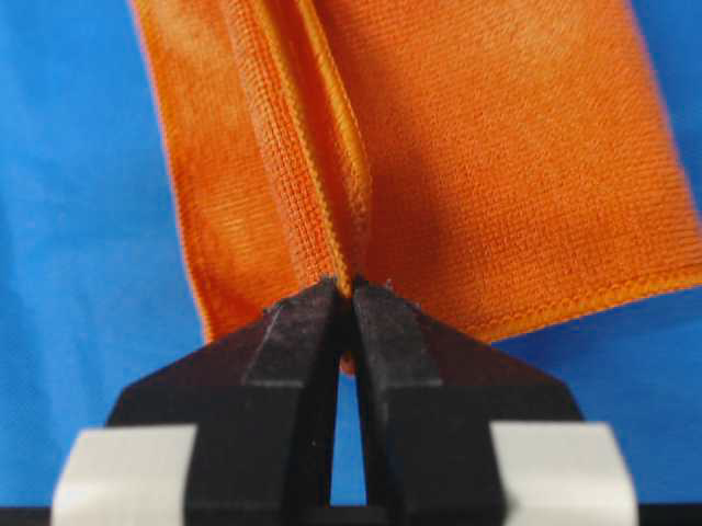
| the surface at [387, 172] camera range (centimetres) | 19.0 |
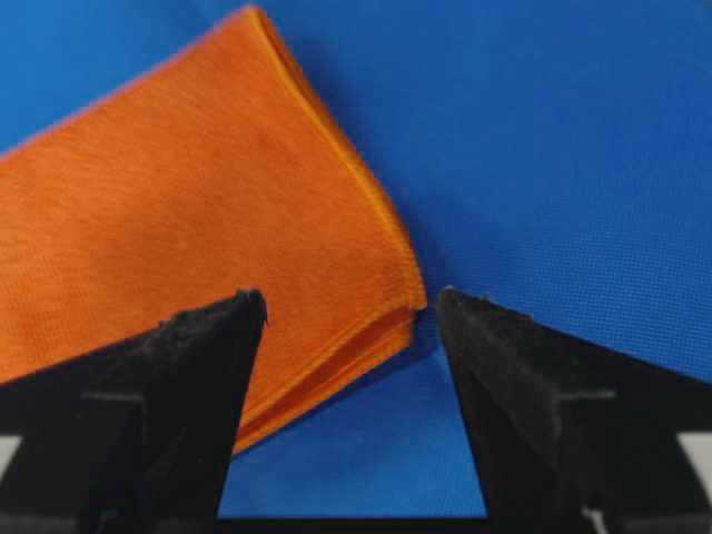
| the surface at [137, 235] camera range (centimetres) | 26.1 |
